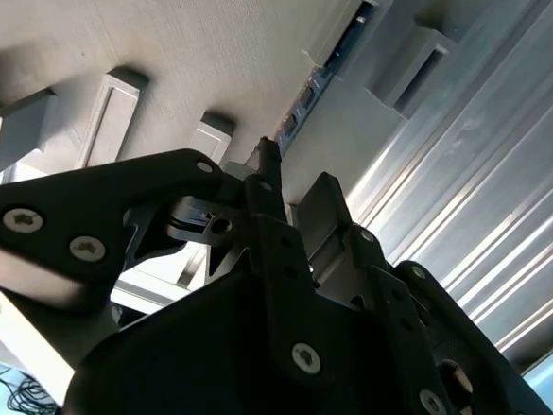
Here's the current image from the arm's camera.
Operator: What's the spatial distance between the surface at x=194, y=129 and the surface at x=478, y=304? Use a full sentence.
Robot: The distance of the surface at x=194, y=129 from the surface at x=478, y=304 is about 23.0 cm.
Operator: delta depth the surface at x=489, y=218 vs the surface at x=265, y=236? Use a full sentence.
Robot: Relative to the surface at x=265, y=236, the surface at x=489, y=218 is further back by 14.0 cm.
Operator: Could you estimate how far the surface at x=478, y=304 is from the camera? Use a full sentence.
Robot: The surface at x=478, y=304 lies at roughly 27.0 cm from the camera.
